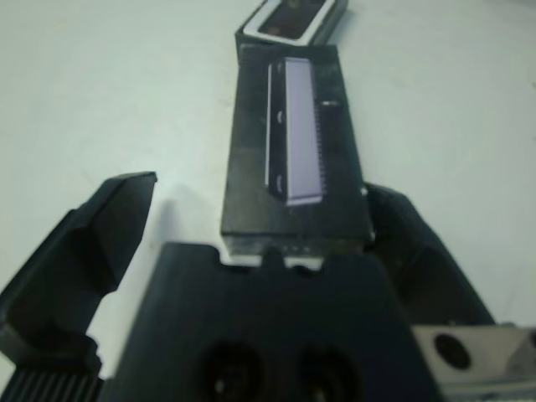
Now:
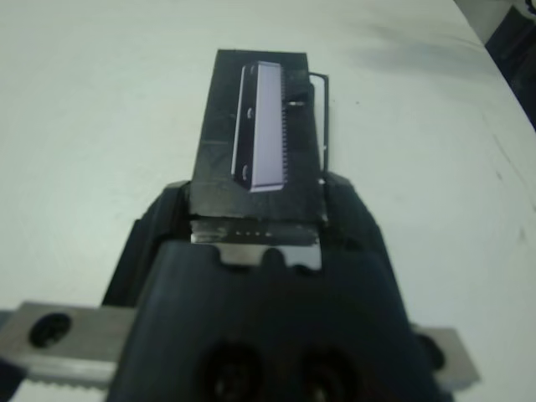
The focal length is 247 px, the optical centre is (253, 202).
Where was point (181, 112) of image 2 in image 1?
[212, 12]
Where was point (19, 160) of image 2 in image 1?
[90, 37]
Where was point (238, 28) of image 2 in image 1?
out of view
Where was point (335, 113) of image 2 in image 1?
[359, 18]
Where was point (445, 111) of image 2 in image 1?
[493, 29]
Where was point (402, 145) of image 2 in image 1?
[424, 48]
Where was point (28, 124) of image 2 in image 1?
[101, 17]
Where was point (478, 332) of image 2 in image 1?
[433, 199]
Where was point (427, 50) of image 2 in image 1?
out of view
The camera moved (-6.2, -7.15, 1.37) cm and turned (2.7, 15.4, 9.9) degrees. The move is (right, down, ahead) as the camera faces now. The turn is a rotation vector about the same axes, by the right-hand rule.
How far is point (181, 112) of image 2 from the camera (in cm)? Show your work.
Same point in image 1: (212, 12)
Lens distortion: small
With the camera's turn undone = (212, 12) rotated by (-2.7, -15.4, -9.9) degrees = (107, 28)
Disparity in y = 28 − 112 = -84 px
Pixels from centre = 28 − 202 = -174 px
Depth = (focal length × move down − pixels from centre × move ahead) / disparity = (247 × (-7.15) − (-174) × 1.37) / (-84) = (-1766.05 − (-238.38)) / (-84) = -1527.67 / (-84) = 18.2 cm
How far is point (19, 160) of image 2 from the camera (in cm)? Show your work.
Same point in image 1: (90, 37)
Lens distortion: small
With the camera's turn undone = (90, 37) rotated by (-2.7, -15.4, -9.9) degrees = (-56, 54)
Disparity in y = 54 − 160 = -106 px
Pixels from centre = 54 − 202 = -148 px
Depth = (focal length × move down − pixels from centre × move ahead) / disparity = (247 × (-7.15) − (-148) × 1.37) / (-106) = (-1766.05 − (-202.76)) / (-106) = -1563.29 / (-106) = 14.7 cm
